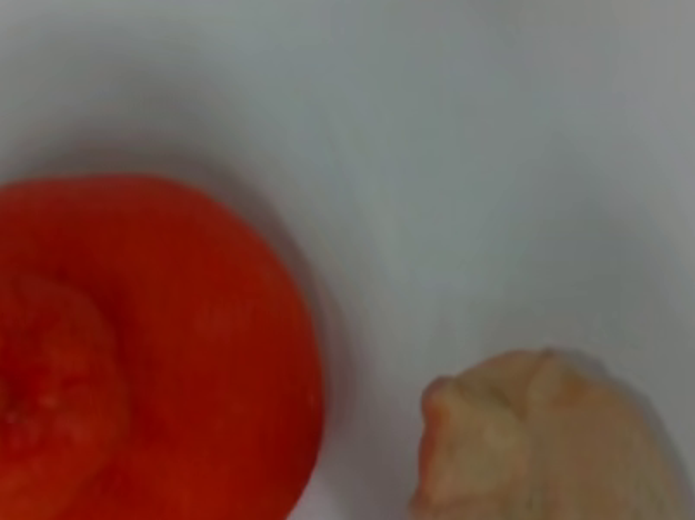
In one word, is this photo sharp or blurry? Blurry
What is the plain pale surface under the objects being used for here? Holding the objects up
Camera-to-pixel <540, 135> range? (Unit: cm) Roughly is fine. Write numbers in words. Nineteen centimetres.
Say the depth of the round orange fruit at <78, 398>. (Unit: cm) Roughly is fine. Write numbers in words. Fourteen centimetres.
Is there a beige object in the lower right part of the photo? Yes, there is.
Pixel <97, 183> is how far from the camera? (Unit: cm) Roughly is fine. Write numbers in words. Eighteen centimetres.
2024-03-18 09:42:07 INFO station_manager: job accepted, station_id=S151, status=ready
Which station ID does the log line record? The log line records station ID S151.
